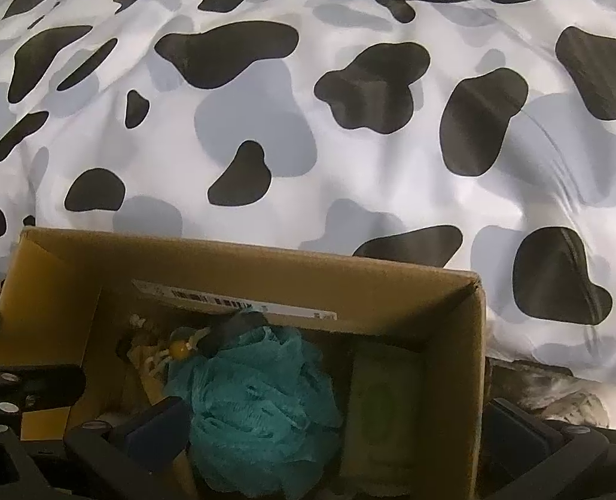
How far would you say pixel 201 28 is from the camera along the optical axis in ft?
1.00

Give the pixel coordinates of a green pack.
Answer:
(383, 410)

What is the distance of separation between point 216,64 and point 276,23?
55 mm

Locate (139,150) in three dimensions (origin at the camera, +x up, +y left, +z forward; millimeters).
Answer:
(64, 106, 263)

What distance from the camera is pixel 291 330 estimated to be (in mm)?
255

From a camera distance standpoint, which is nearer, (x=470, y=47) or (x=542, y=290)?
(x=542, y=290)

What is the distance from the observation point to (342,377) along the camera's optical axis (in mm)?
267

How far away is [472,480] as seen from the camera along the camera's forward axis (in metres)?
0.14

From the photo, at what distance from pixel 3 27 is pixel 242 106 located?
38.1 centimetres

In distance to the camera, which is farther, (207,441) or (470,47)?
(470,47)

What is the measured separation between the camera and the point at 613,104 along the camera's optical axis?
0.728 ft

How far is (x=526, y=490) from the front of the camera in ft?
0.20

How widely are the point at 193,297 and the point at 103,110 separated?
5.68 inches

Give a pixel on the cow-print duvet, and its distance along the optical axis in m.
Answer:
[404,117], 0.241 m

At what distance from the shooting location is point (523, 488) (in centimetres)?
6.1

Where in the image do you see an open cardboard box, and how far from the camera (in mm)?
[249, 268], 211 mm

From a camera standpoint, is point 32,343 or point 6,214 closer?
point 32,343

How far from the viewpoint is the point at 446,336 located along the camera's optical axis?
0.690 feet

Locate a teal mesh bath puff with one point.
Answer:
(260, 405)

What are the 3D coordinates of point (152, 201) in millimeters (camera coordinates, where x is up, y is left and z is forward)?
(31, 95, 262)

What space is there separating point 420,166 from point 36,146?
0.26 meters

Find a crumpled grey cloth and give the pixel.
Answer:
[553,392]
